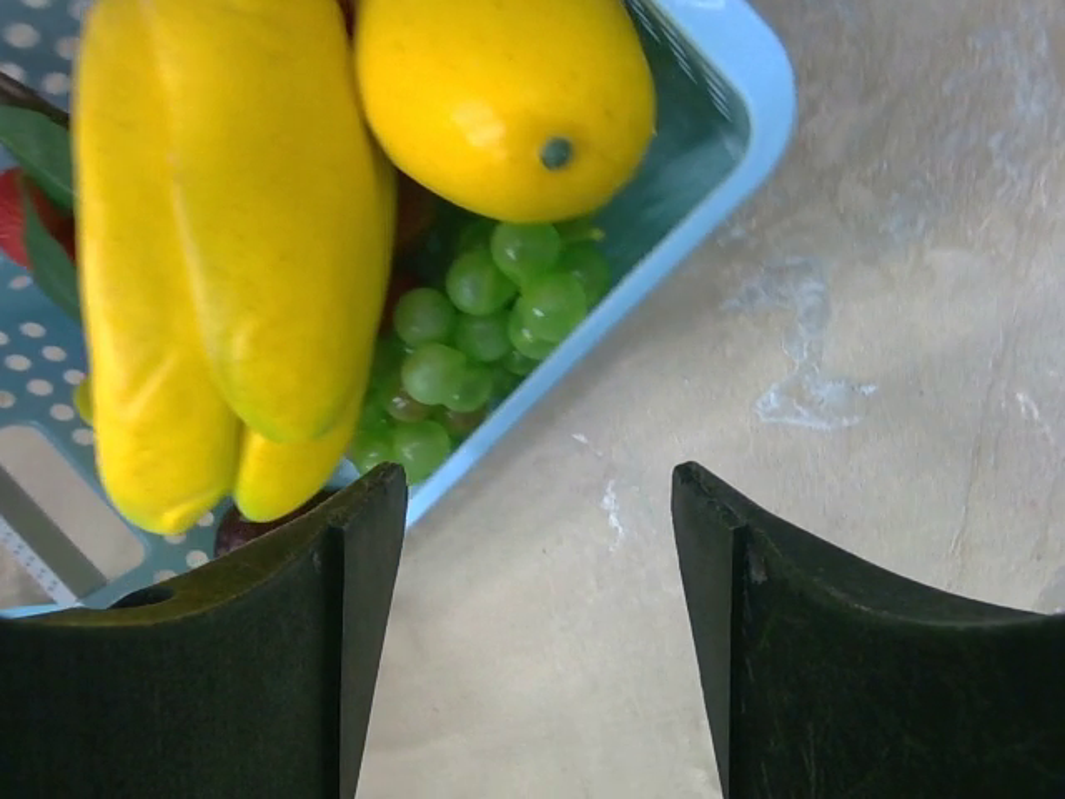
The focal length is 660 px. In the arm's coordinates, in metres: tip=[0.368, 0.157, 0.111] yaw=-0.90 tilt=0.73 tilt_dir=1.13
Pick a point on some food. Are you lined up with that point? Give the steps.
Food: pixel (511, 107)
Going straight down, the gripper lands at: (638, 391)
Offset right in the picture ≈ -0.012 m
Offset up in the picture ≈ 0.082 m
Picture right, in the arm's axes = (cos(yaw), sin(yaw)) = (cos(-0.90), sin(-0.90)) = (0.622, -0.783)
Picture up, in the arm's axes = (-sin(yaw), cos(yaw)) = (0.783, 0.622)
Move = offset right × picture right + offset up × picture up = -0.012 × (0.622, -0.783) + 0.082 × (0.783, 0.622) = (0.057, 0.060) m
Target = tip + move = (0.368, 0.157) + (0.057, 0.060) = (0.425, 0.217) m
Distance to move = √(0.057² + 0.060²) = 0.083 m
Lined up (within 0.02 m)? 0.083 ≥ 0.02, so no
